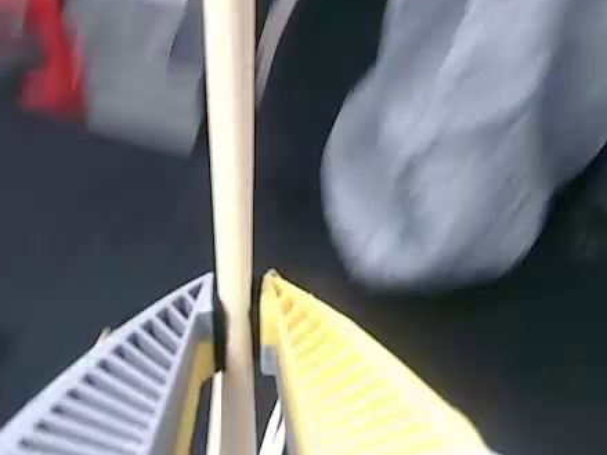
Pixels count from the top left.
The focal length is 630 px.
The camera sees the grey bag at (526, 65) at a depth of 33.5 centimetres.
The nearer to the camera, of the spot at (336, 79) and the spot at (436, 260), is the spot at (436, 260).
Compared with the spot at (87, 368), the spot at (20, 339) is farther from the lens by 28.0 centimetres.
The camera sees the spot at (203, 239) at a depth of 44.4 centimetres.
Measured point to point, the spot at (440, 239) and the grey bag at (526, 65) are 10.4 centimetres apart.
